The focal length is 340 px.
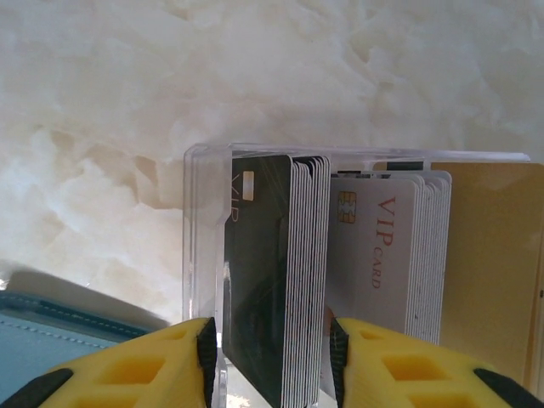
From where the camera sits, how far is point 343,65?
6.36 inches

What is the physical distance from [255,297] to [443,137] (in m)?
0.128

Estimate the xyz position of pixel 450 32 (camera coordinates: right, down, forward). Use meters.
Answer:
(0.091, -0.089, 0.168)

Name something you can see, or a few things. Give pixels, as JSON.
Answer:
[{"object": "clear plastic box", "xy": [196, 221]}]

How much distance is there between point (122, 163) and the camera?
0.491 ft

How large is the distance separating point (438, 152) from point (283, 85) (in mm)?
87

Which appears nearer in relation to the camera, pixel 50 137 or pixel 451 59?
pixel 50 137

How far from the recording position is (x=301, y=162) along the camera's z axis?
10.4 cm

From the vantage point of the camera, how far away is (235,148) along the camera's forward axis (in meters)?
0.157

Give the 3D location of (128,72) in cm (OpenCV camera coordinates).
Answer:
(-6.3, -6.0, 14.7)

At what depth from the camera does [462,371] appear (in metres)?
0.062

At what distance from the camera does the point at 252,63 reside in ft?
0.507

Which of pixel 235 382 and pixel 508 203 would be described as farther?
pixel 235 382

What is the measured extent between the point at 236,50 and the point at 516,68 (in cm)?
14.8

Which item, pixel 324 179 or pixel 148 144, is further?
pixel 148 144

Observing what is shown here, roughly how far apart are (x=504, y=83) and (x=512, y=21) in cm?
3.2

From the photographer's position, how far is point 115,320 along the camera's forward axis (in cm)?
15.1

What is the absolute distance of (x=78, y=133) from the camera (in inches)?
5.74
